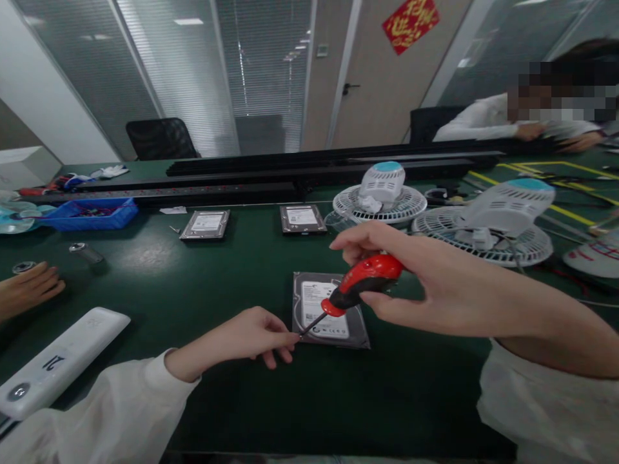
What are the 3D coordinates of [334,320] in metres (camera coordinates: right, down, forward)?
(0.034, 0.171, 0.302)

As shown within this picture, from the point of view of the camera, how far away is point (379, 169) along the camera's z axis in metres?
0.514

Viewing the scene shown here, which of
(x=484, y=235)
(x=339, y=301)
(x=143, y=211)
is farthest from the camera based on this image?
(x=143, y=211)

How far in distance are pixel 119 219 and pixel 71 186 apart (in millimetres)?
431

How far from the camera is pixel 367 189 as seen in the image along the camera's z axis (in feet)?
1.696

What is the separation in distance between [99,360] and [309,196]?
0.693 meters

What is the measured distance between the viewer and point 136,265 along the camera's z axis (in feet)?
1.149

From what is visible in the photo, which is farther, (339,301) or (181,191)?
(181,191)

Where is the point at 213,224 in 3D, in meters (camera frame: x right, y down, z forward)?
(-0.235, -0.025, 0.466)

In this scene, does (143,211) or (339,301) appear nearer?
(339,301)

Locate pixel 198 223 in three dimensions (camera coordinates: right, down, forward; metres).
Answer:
(-0.275, -0.028, 0.465)

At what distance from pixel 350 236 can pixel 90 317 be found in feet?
1.269

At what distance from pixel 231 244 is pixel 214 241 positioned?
4.4 centimetres

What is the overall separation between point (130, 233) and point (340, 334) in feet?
1.838

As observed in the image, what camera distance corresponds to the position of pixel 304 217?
53.0 cm

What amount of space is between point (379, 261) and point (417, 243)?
0.031 metres

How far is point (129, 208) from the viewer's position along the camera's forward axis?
482 mm

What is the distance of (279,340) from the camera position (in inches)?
9.57

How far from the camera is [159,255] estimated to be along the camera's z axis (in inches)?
15.24

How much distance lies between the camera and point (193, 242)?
434 millimetres

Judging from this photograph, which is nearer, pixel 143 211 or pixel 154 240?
pixel 154 240

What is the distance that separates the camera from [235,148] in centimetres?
256.2

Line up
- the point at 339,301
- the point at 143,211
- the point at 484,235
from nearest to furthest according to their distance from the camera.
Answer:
1. the point at 339,301
2. the point at 484,235
3. the point at 143,211
